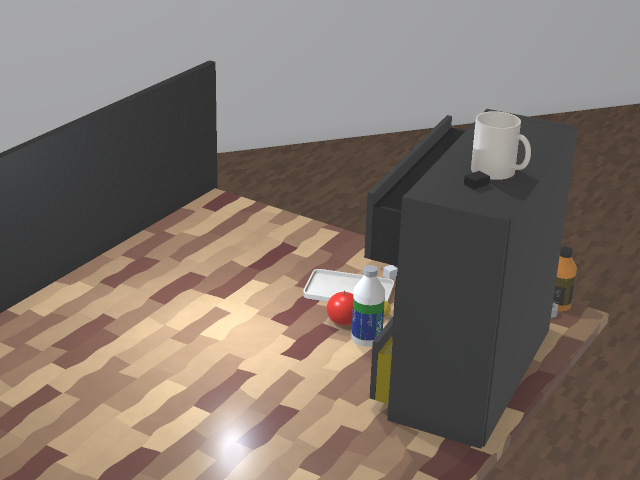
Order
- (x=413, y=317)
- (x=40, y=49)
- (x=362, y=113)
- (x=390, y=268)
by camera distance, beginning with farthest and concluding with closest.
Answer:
(x=362, y=113), (x=40, y=49), (x=390, y=268), (x=413, y=317)

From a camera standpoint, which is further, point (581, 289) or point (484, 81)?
point (484, 81)

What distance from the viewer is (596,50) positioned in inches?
243.94

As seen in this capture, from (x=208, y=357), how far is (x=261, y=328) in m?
0.161

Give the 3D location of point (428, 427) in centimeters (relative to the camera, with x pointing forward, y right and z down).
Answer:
(225.3, 21.2, 36.6)

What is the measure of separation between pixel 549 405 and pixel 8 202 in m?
2.134

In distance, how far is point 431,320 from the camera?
2142 millimetres

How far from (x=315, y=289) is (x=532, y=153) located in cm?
70.1

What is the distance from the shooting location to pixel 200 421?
7.452 feet

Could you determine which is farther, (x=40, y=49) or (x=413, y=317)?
(x=40, y=49)

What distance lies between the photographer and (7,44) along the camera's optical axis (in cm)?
510.9

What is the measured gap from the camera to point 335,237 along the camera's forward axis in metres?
2.962

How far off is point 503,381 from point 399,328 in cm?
24.5

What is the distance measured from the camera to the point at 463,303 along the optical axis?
82.52 inches

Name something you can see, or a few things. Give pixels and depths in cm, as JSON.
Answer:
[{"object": "bottle", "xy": [565, 279], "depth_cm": 263.3}]

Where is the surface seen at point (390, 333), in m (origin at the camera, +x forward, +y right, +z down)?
(2.311, 0.141, 0.187)

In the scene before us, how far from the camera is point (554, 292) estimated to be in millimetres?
2657

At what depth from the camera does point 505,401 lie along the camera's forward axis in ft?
7.603
